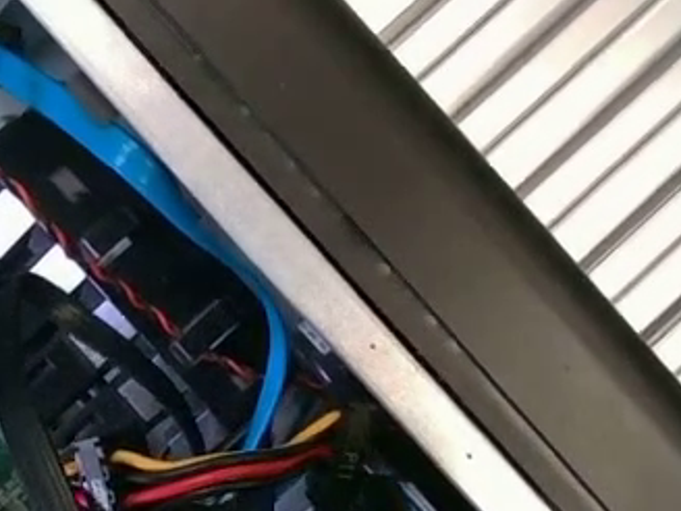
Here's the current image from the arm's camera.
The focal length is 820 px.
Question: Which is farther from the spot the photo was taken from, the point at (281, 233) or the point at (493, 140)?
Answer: The point at (493, 140)

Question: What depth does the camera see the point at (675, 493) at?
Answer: 0.166 m

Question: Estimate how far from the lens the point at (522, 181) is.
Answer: 0.347 m

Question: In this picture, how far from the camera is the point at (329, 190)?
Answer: 0.157 m

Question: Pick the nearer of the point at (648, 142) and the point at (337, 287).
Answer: The point at (337, 287)

